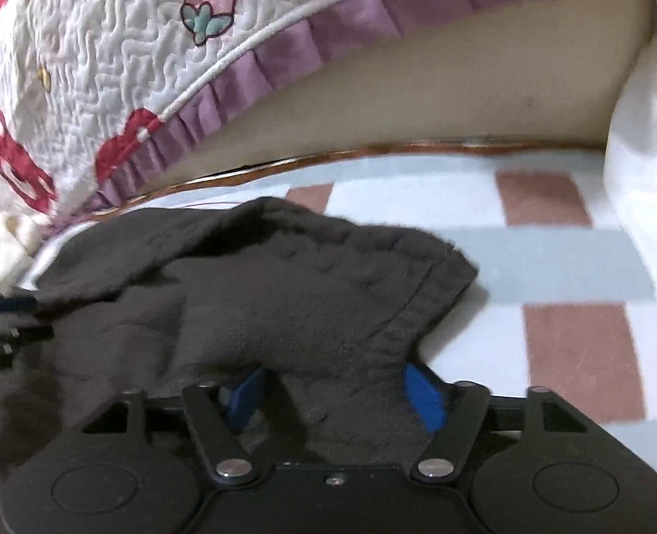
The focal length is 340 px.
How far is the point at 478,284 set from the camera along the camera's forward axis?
0.19m

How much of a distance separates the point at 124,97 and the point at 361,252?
1.104ft

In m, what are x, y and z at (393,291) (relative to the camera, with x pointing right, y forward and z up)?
(0.031, 0.163, -0.012)

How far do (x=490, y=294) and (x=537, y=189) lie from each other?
10.9 centimetres

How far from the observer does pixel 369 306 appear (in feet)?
0.52

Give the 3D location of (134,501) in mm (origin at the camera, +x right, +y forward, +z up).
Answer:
(-33, 41, -39)

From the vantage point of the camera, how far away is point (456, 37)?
21.0 centimetres

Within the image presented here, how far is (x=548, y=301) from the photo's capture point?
16.6cm

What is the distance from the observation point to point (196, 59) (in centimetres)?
26.7

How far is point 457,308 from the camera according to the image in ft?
0.58

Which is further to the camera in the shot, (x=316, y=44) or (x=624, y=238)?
(x=316, y=44)

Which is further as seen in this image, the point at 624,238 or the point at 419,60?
the point at 419,60

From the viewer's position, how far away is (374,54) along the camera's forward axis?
0.784 ft

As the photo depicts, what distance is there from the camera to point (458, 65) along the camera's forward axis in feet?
0.76

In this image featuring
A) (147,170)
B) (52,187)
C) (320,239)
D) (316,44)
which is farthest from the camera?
(52,187)

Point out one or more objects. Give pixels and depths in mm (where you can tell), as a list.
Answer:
- sweater [293,304]
- white floral pillow [654,194]
- checked bedsheet [576,359]: 139 mm
- white quilt [87,89]: 301 mm

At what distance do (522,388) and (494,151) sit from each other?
0.691 ft

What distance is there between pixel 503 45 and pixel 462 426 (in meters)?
0.27
